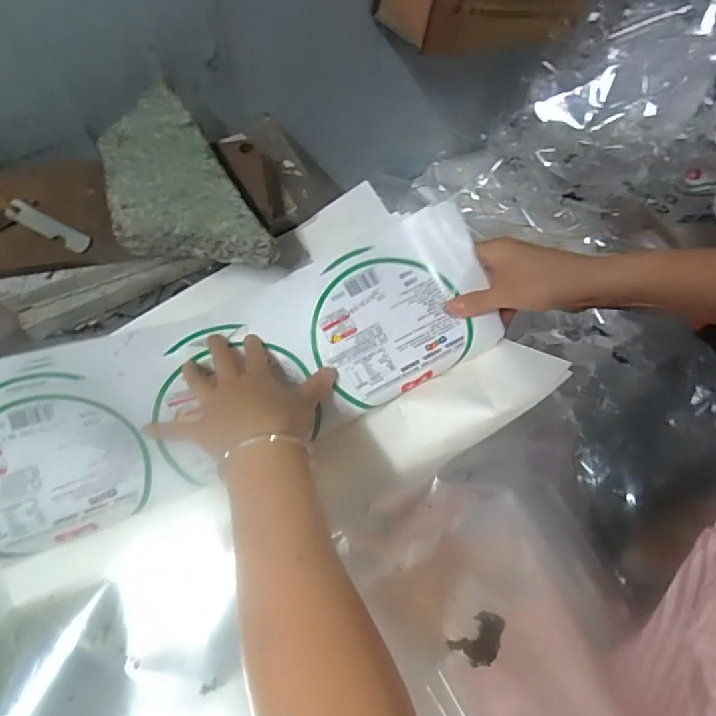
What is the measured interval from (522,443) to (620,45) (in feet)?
1.46

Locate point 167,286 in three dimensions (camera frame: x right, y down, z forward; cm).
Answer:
(-20.0, -7.4, 52.7)

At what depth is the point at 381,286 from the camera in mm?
491

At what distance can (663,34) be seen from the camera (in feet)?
1.89

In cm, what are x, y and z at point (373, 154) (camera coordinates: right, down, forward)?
(2.2, -32.0, 83.7)

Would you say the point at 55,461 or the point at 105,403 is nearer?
the point at 55,461

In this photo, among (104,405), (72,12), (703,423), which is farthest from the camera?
(703,423)

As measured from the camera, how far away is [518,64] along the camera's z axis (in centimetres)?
77.5

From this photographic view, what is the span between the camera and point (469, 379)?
19.36 inches

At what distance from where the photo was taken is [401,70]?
0.72 m

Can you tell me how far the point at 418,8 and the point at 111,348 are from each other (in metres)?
0.51

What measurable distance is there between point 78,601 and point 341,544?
210mm

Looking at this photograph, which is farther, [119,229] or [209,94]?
[209,94]

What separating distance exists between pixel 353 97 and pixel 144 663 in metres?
0.71

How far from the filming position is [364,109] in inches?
29.97

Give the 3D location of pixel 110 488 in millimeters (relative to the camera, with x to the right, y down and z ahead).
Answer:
(-200, 106, 394)

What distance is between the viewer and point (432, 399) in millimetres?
478

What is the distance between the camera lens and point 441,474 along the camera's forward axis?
43.7cm

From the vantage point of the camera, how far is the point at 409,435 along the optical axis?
1.496ft

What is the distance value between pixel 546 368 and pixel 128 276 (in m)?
0.40

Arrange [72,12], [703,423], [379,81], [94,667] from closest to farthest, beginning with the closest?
[94,667] < [72,12] < [379,81] < [703,423]

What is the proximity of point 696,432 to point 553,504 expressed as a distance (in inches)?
24.57

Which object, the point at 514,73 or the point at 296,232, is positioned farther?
the point at 514,73
